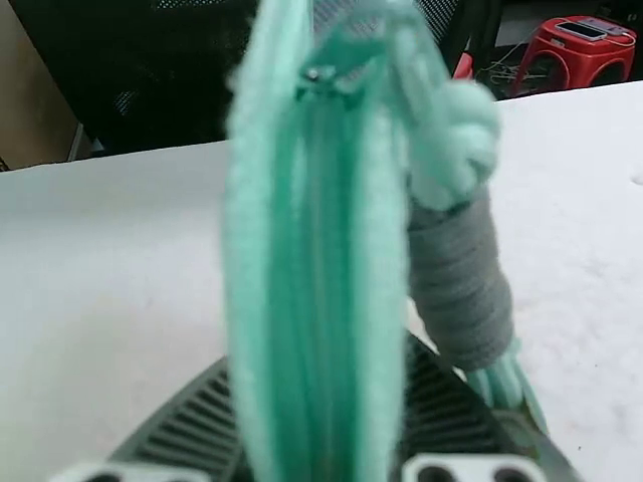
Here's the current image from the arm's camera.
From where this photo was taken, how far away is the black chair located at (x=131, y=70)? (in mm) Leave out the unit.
486
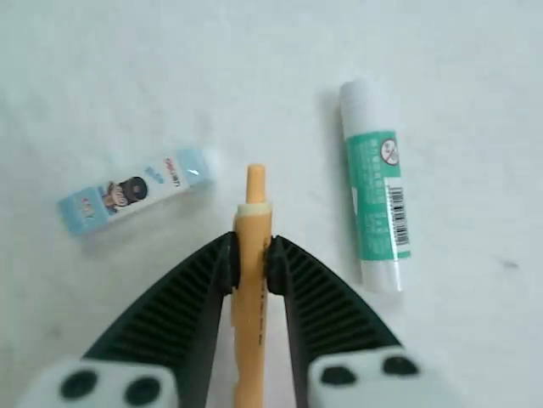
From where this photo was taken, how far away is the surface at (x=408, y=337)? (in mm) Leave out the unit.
163
